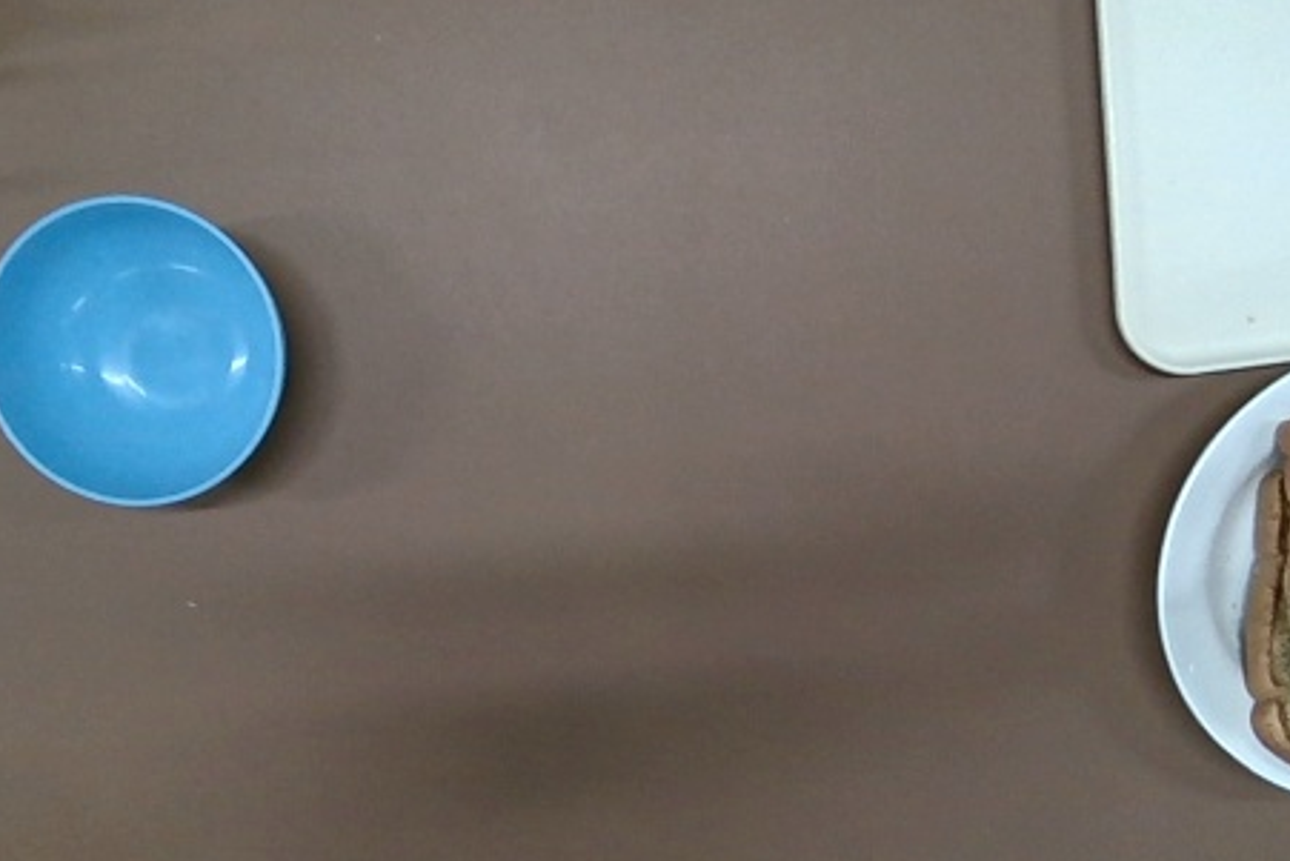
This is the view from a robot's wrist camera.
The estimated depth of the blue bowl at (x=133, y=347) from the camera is 52 centimeters.
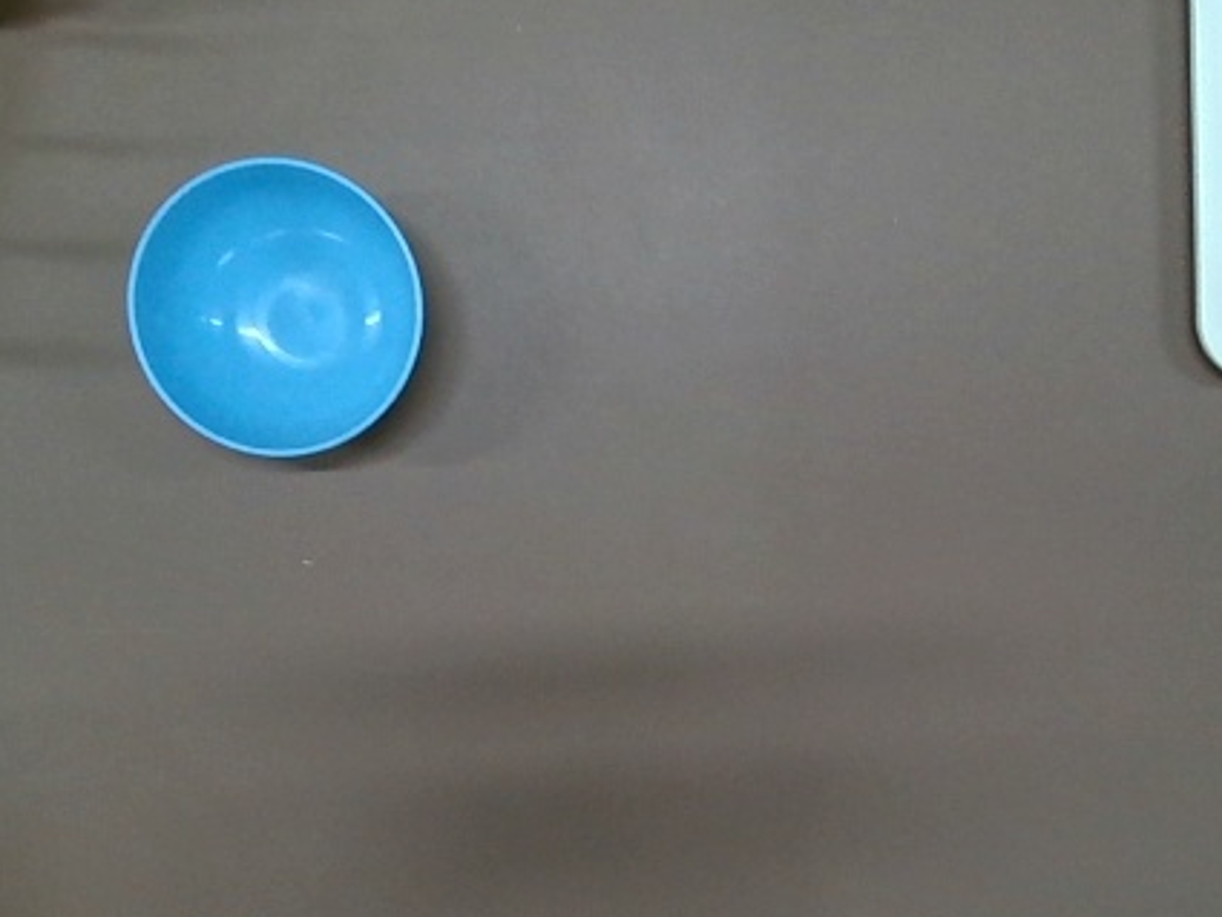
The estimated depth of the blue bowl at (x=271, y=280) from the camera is 54 centimeters.
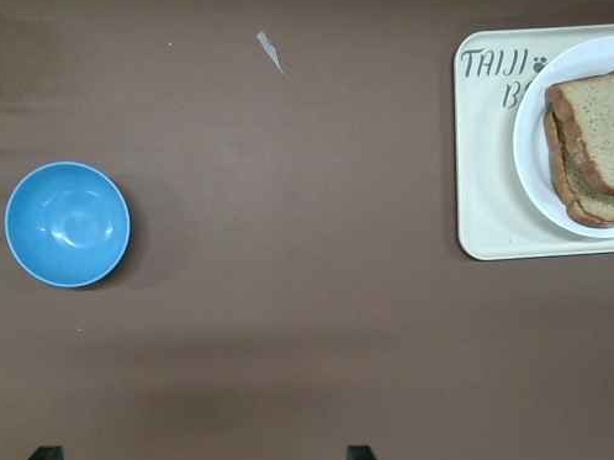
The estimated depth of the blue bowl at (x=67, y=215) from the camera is 55 centimeters.
